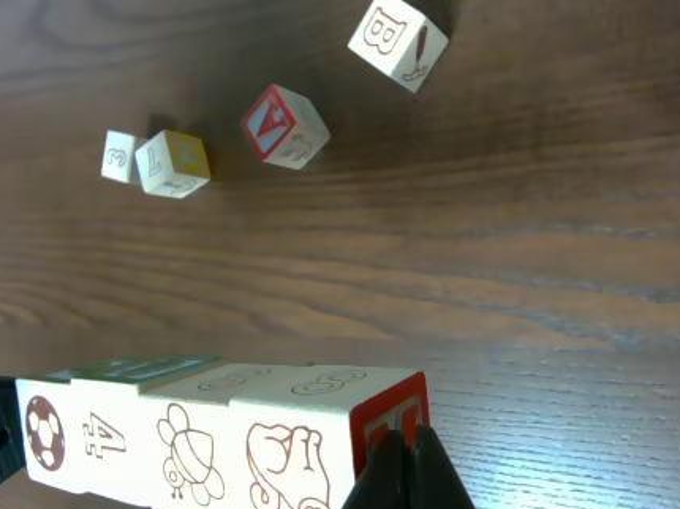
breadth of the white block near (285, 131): 4.0 centimetres
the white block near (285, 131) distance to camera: 26.3 centimetres
